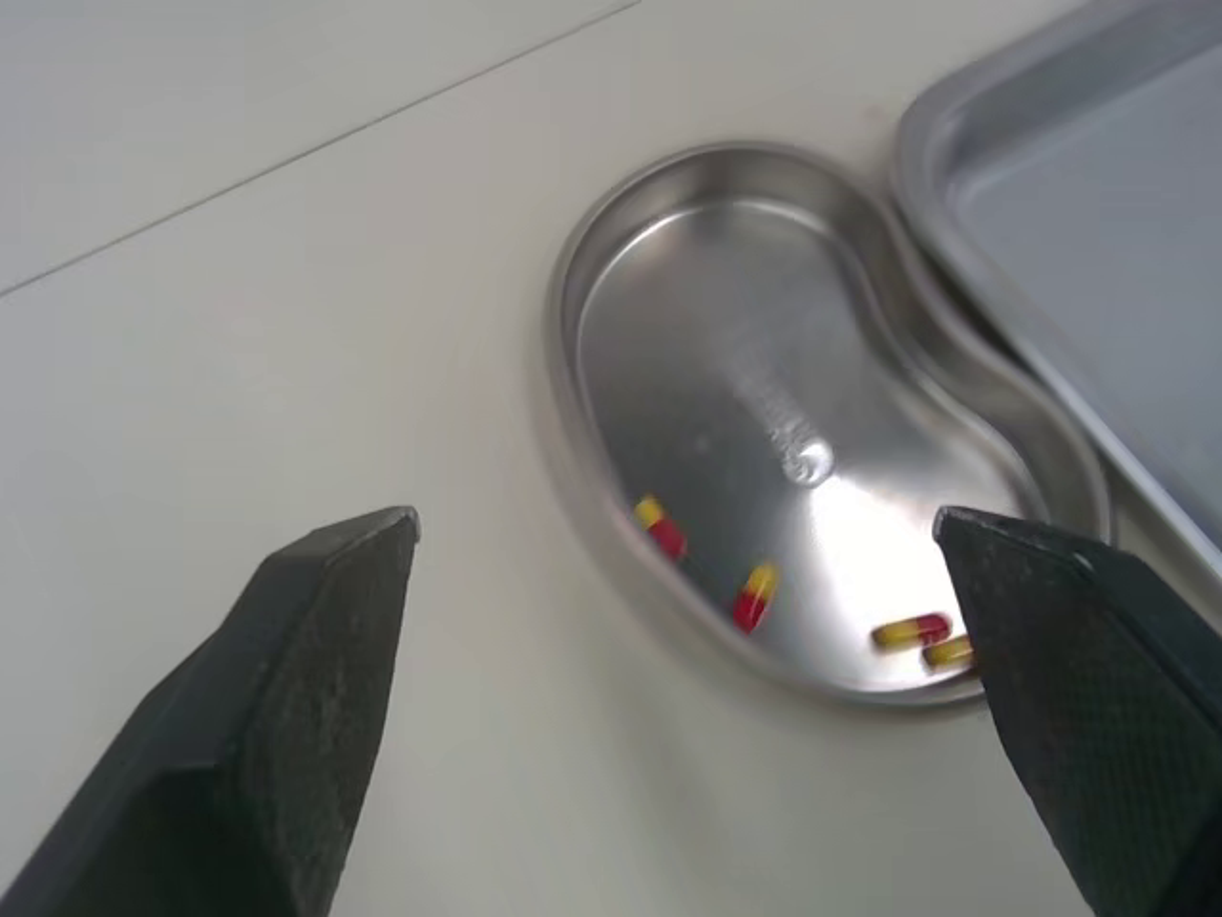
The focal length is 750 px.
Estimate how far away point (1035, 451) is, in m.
0.208
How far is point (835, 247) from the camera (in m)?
0.247
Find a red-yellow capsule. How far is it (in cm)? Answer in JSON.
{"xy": [927, 629], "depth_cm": 19.4}
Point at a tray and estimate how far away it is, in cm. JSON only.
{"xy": [766, 371], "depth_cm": 23.8}
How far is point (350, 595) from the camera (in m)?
0.076
